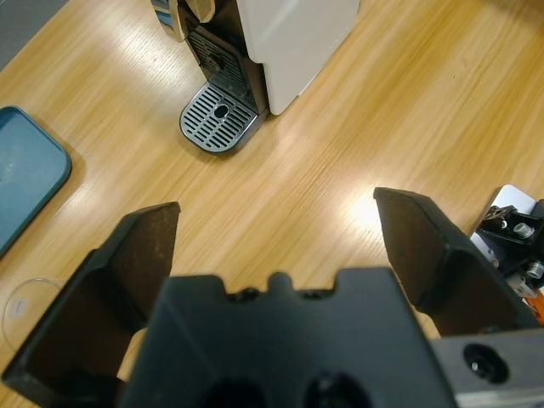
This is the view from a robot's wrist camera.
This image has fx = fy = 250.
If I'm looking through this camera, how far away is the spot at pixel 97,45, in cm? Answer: 36.7 cm.
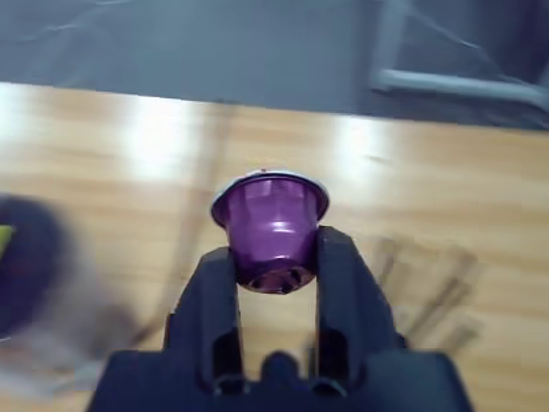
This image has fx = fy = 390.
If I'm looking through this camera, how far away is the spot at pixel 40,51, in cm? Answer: 203.1 cm.
